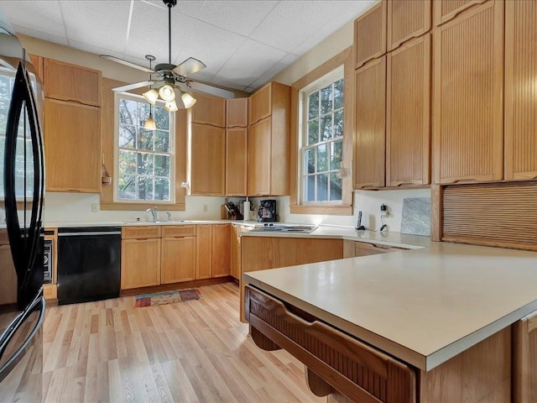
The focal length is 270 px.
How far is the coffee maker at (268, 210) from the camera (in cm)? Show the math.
Edges: (267, 199), (267, 222)
True span: about 35.7 cm
Apparent span = 222 - 199 = 23 px
Depth = focal length * true span / apparent span = 270 * 35.7 / 23 = 419.1 cm
